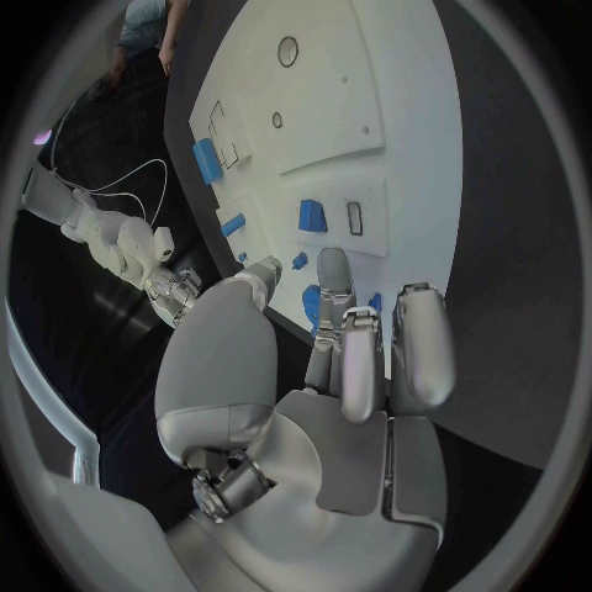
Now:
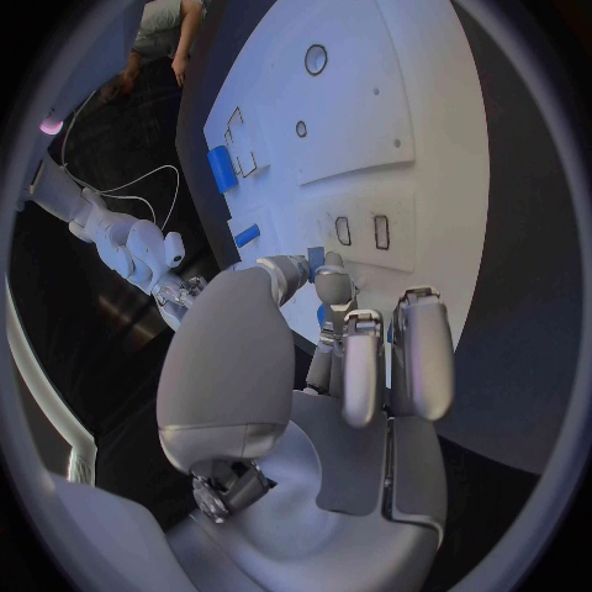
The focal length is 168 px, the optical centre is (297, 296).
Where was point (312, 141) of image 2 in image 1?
[288, 131]
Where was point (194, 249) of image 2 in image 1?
[184, 240]
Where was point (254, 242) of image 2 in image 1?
[241, 230]
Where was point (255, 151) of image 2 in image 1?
[237, 142]
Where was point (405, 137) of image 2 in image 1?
[373, 124]
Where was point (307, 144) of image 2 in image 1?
[284, 135]
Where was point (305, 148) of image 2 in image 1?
[282, 138]
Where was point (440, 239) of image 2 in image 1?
[413, 224]
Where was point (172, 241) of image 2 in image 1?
[161, 236]
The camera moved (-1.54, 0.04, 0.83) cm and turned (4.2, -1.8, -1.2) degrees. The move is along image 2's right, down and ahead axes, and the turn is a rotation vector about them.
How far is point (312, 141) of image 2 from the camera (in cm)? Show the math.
Same point in image 1: (288, 131)
Lens distortion: too large to triangulate
Depth by eye: about 12.4 cm
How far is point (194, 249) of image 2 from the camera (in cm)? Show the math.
Same point in image 1: (184, 240)
Lens distortion: too large to triangulate
Depth by eye: about 89.5 cm
